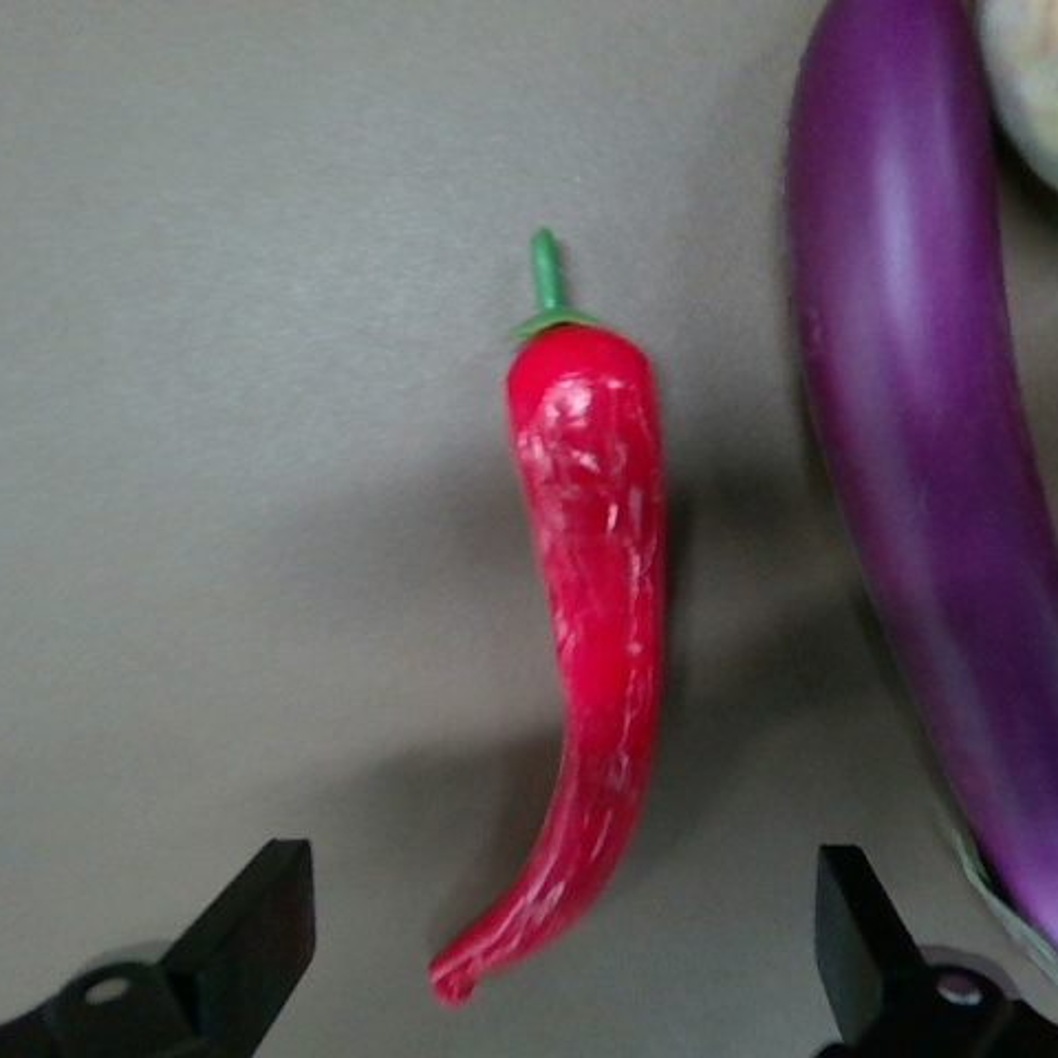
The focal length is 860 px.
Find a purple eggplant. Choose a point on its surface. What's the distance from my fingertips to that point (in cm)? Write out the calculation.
Where the fingertips would meet: at (568, 861), depth ≈ 16.4 cm
Purple eggplant: at (891, 181), depth ≈ 15.4 cm
Forward = object depth - fingertip depth = 15.4 - 16.4 = -1.0 cm
Right of the fingertips ≈ 5.9 cm
Down from the fingertips ≈ -12.7 cm
Distance = √(forward² + right² + down²) = √((-1.0)² + 5.9² + (-12.7)²) = 14.0 cm
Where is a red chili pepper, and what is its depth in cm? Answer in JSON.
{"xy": [583, 417], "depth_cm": 16.2}
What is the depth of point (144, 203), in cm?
17.5
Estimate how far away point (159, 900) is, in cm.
20.2
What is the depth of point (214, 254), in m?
0.178
